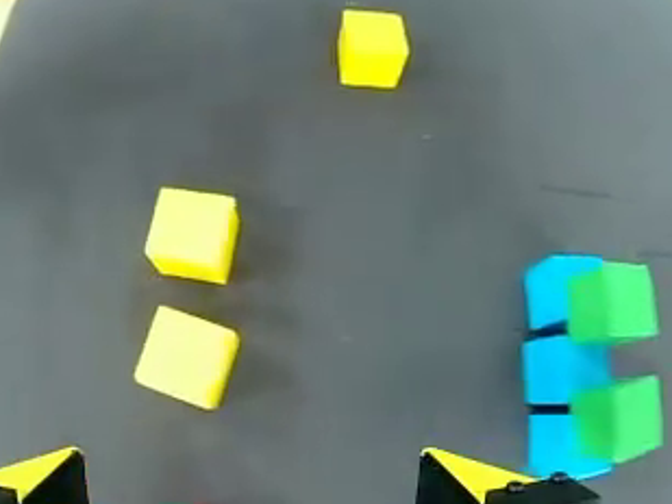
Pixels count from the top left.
Find the distance between pixel (59, 439) and the camera. [meters] Return JSON.
Answer: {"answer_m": 0.164}
Tell me the distance between pixel (592, 294) and the blue cubes at pixel (553, 370). [meters] Return JSON.
Answer: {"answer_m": 0.039}
Which is the far one, pixel (592, 294) or pixel (377, 7)? Return JSON.
Answer: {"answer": "pixel (377, 7)"}
From the camera, how far is the blue cubes at pixel (553, 370)? [meters] Return JSON.
Answer: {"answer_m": 0.183}
Pixel (638, 492) closer than 0.3 m to the lens? Return JSON.
Answer: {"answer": true}
how far away is pixel (138, 187) from pixel (292, 242)
[meters] Return JSON.
Answer: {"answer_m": 0.079}
Tell me the distance from the viewpoint to pixel (301, 296). [meters] Return JSON.
Answer: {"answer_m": 0.200}
